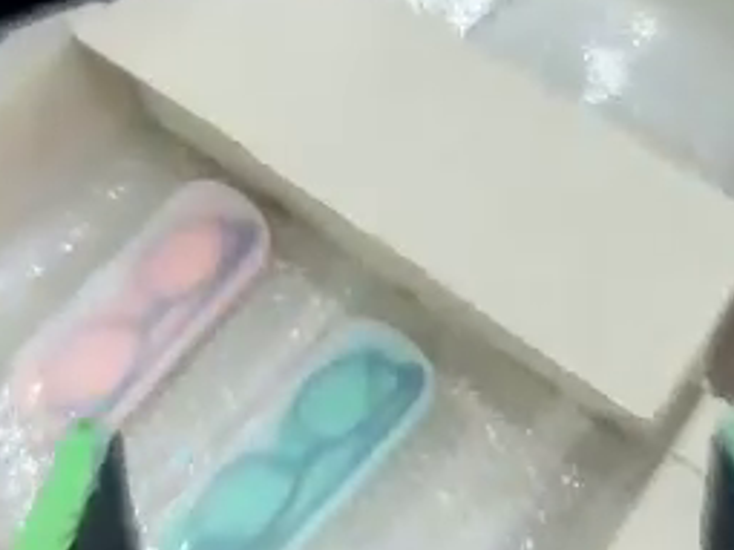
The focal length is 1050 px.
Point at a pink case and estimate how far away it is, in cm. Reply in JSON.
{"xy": [139, 298], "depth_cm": 56.0}
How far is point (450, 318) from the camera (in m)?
0.555
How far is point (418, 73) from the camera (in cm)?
54.2
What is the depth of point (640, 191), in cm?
49.7
